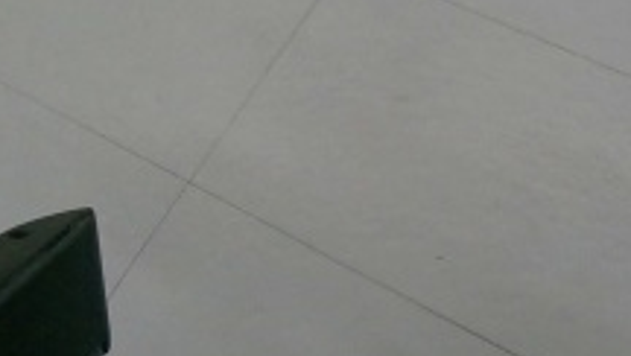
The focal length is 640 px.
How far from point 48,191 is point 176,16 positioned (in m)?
0.07

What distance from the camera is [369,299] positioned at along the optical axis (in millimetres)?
169

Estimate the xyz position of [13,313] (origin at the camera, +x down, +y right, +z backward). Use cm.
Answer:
(1.5, -3.4, -7.2)

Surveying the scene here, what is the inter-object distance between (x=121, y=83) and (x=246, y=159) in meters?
0.05

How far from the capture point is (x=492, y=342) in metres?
0.16

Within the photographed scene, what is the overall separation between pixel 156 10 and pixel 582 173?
14.4cm

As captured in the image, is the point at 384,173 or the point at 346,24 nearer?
the point at 384,173

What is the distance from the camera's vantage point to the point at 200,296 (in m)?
0.17

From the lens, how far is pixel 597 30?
0.645ft

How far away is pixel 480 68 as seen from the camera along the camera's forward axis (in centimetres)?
19.5

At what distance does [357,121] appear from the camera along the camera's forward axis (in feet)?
0.63

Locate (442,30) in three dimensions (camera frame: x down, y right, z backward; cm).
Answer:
(-4.7, 4.1, -20.1)

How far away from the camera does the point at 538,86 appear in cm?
19.0

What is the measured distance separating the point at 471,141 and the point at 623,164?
44 mm

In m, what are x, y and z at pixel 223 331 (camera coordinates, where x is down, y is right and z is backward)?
(0.041, -0.024, -0.169)

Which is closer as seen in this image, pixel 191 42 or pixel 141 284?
pixel 141 284

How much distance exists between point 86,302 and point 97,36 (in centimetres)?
14.2

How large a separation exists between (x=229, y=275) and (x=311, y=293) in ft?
0.08

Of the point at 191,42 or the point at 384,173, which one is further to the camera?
the point at 191,42

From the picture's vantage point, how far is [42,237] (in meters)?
0.09

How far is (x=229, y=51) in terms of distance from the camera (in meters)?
0.20
